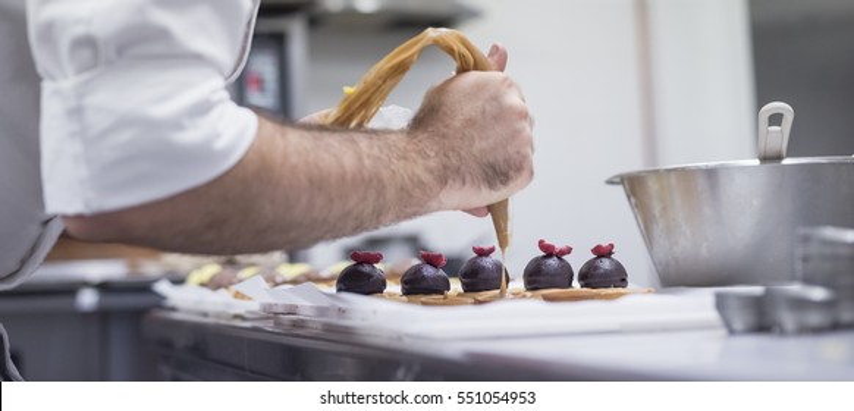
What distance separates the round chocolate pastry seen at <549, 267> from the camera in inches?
Approximately 51.0 inches.
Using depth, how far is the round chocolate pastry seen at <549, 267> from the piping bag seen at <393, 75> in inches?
Approximately 7.8 inches.
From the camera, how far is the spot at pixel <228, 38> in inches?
Approximately 43.2 inches.
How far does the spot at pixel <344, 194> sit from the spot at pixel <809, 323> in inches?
Approximately 12.9 inches.
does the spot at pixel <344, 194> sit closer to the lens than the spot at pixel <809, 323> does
No.
